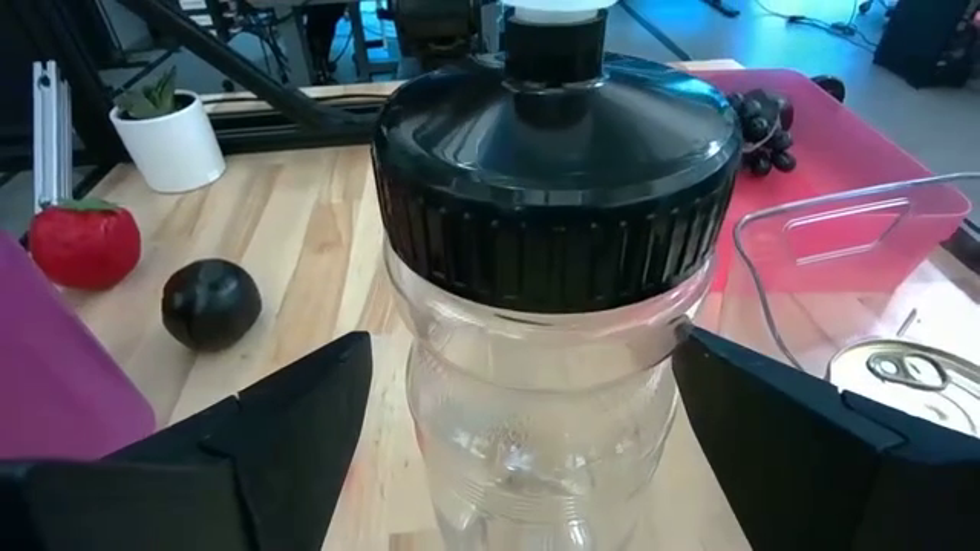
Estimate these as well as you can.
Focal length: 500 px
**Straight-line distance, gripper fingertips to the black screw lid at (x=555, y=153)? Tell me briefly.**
The distance from the fingertips to the black screw lid at (x=555, y=153) is 48 millimetres.

